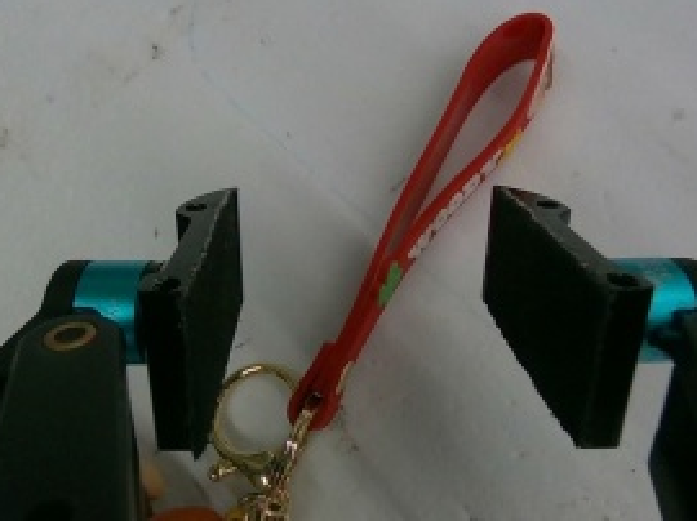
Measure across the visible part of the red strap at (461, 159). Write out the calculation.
True span ≈ 11.4 cm
Edge pixels: (316, 430), (540, 14)
Apparent span = √((540 − 316)² + (430 − 14)²) = 472 px
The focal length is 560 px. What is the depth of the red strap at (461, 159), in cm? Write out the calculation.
Depth = focal length × true span ÷ apparent span = 560 × 11.4 ÷ 472 = 13.5 cm
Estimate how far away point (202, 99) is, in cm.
15.9
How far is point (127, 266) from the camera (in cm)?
8.1
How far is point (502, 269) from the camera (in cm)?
9.6
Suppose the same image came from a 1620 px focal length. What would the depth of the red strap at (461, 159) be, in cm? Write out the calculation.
Depth = focal length × true span ÷ apparent span = 1620 × 11.4 ÷ 472 = 39.1 cm
